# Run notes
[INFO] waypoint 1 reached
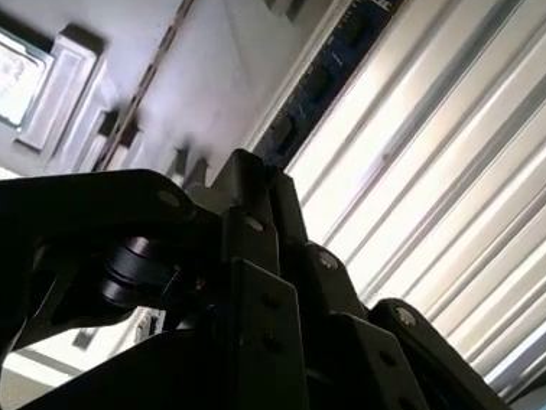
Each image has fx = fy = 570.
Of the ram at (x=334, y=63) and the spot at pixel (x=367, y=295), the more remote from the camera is the spot at pixel (x=367, y=295).
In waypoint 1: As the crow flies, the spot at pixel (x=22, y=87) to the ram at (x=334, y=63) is 6 inches.
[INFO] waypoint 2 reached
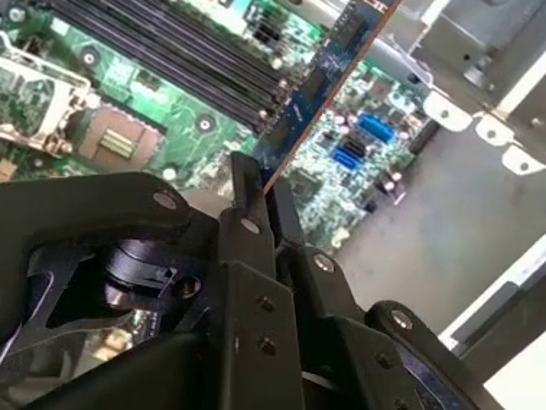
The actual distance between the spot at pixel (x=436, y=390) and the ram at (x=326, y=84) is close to 3 inches.
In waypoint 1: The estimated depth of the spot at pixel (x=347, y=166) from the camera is 11 inches.
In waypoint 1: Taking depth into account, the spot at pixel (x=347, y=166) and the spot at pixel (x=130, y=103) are 4 inches apart.
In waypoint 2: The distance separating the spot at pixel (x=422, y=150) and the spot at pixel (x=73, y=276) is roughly 11 inches.
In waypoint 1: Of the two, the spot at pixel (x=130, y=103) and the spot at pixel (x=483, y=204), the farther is the spot at pixel (x=483, y=204).
